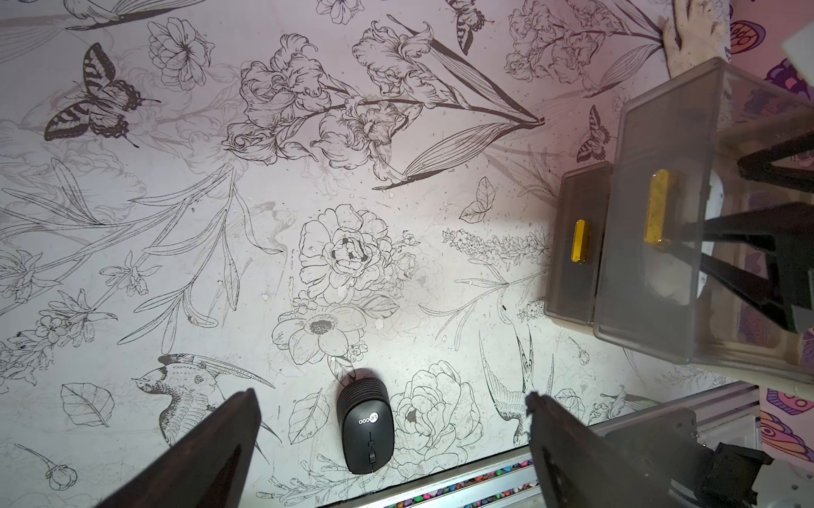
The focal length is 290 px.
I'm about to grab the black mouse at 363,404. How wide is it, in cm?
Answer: My estimate is 5.7 cm.
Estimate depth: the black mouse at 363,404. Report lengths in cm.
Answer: The camera is 29.8 cm from the black mouse at 363,404.
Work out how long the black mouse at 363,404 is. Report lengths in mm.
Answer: I'd guess 98 mm.
